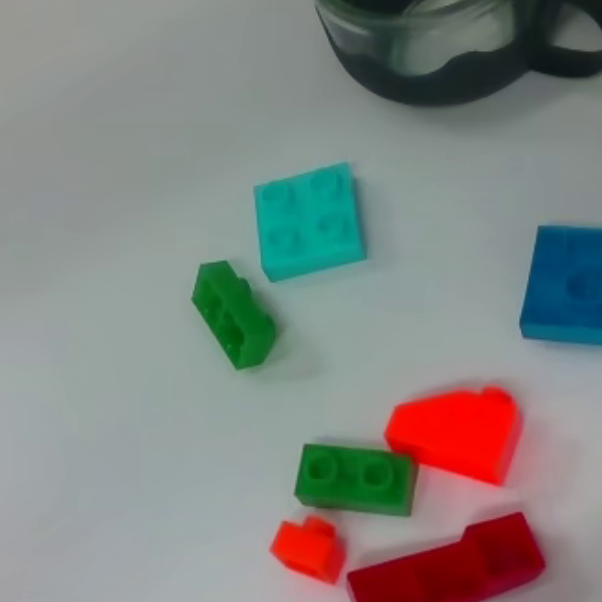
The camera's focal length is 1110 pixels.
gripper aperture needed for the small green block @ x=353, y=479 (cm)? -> roughly 1.7cm
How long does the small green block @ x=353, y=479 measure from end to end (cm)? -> 3.2cm end to end.
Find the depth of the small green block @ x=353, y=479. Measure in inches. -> I'd estimate 12.0in.
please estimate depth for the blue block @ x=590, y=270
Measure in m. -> It's 0.308m away.
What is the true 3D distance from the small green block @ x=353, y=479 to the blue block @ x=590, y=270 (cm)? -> Around 8.7cm, point to point.
